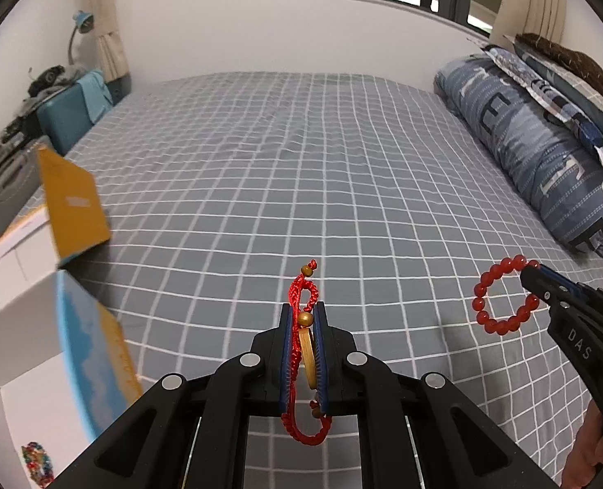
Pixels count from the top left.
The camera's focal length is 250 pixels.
Of the surface at x=301, y=425 and the surface at x=181, y=330, which lies nearer to the camera?
Answer: the surface at x=301, y=425
Of the surface at x=442, y=440 and the surface at x=336, y=468, which lies nearer to the camera?
Answer: the surface at x=442, y=440
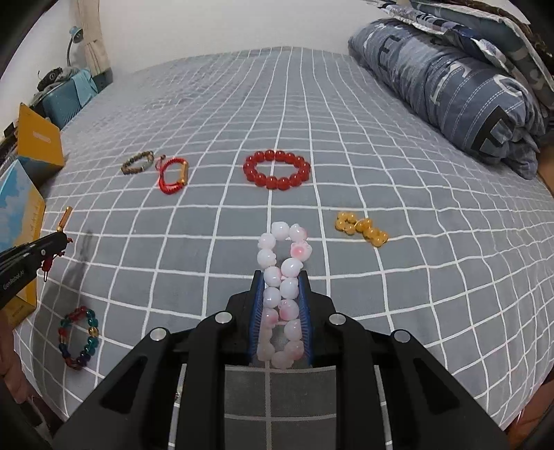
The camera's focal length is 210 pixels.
Of the surface at x=407, y=280 and the surface at x=311, y=130, which lies nearer to the camera?
Answer: the surface at x=407, y=280
Of the surface at x=317, y=227 and the surface at x=214, y=275, which lies nearer to the camera?
Answer: the surface at x=214, y=275
